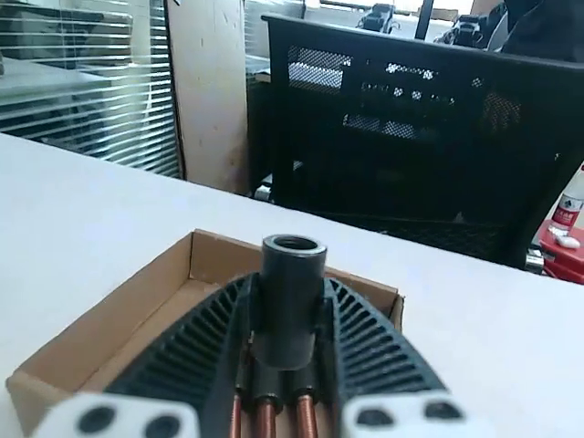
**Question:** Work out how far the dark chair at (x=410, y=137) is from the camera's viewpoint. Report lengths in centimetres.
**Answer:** 68.0 cm, roughly.

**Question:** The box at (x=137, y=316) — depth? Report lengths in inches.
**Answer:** 10.2 in.

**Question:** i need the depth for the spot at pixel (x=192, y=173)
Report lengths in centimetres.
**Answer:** Its depth is about 150.2 cm.

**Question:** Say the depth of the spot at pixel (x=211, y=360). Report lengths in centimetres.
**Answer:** 8.9 cm.

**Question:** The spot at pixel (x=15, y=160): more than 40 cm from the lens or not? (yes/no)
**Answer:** Yes

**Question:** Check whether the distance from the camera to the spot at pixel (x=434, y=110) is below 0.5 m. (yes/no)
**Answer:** No

